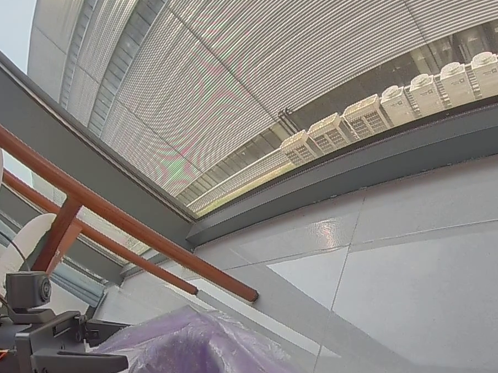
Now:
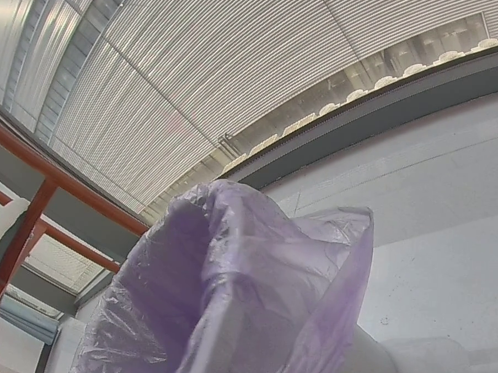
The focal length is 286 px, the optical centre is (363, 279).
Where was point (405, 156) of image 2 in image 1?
[486, 204]
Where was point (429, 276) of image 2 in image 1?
out of view
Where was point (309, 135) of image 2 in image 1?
[372, 152]
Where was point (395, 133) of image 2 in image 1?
[475, 165]
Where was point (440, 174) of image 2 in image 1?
out of view
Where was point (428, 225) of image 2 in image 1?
out of view
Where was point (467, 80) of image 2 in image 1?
out of view
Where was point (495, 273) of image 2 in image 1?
out of view
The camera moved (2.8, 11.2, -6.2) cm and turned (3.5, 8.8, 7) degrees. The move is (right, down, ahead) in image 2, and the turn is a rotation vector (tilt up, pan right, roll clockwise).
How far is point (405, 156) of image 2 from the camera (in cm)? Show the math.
Match in image 1: (486, 204)
Lens distortion: too large to triangulate
Depth ≈ 46.4 cm
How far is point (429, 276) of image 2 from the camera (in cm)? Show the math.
Match in image 1: out of view, so can't triangulate
Depth ≈ 33.3 cm
